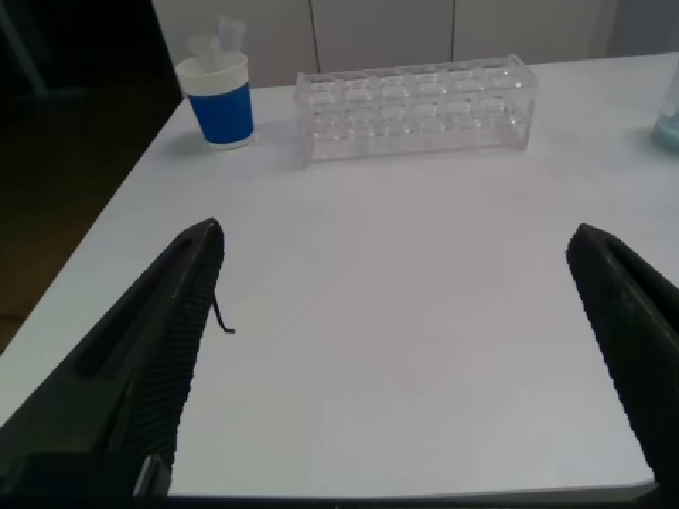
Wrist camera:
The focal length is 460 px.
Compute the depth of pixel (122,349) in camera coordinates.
7.6 centimetres.
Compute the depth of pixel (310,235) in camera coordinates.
39.6 centimetres.
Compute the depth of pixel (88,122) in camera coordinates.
268.2 centimetres.
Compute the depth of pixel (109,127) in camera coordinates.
258.1 centimetres.
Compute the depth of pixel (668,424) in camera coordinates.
7.8 centimetres.
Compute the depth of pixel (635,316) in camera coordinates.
8.9 centimetres.
